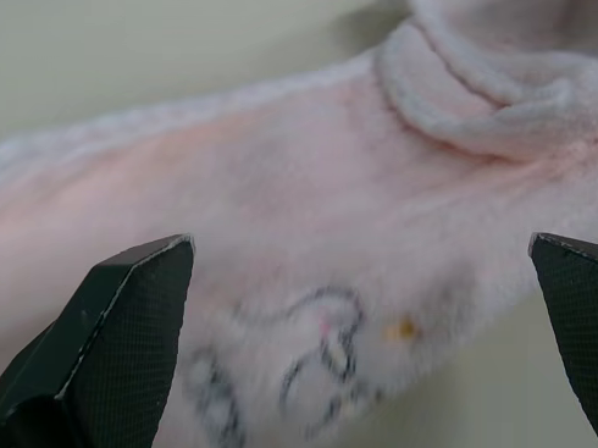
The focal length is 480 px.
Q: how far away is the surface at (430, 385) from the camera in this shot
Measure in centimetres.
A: 12.0 centimetres
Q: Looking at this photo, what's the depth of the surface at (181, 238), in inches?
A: 3.8 inches
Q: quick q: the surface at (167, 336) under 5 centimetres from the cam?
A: no
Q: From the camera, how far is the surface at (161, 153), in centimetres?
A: 15.9 centimetres
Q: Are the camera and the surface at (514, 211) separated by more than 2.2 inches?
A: yes
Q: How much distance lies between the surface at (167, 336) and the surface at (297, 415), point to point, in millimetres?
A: 43 millimetres
